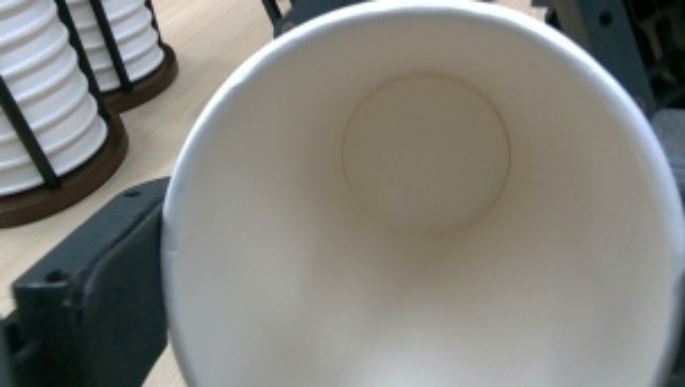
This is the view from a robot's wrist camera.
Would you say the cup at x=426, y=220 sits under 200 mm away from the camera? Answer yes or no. yes
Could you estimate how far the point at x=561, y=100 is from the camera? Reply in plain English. The picture puts the point at x=561, y=100 at a depth of 72 mm.
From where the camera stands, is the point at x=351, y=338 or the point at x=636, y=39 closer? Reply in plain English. Looking at the point at x=351, y=338 and the point at x=636, y=39, what sits nearer the lens is the point at x=351, y=338.
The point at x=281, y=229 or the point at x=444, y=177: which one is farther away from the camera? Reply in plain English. Of the point at x=281, y=229 and the point at x=444, y=177, the one with the larger depth is the point at x=444, y=177.
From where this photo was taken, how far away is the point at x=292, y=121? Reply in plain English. The depth of the point at x=292, y=121 is 91 mm.
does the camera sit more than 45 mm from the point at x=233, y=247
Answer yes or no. yes
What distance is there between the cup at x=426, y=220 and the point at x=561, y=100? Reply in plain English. Measured point to point, the cup at x=426, y=220 and the point at x=561, y=100 are 80 mm apart.
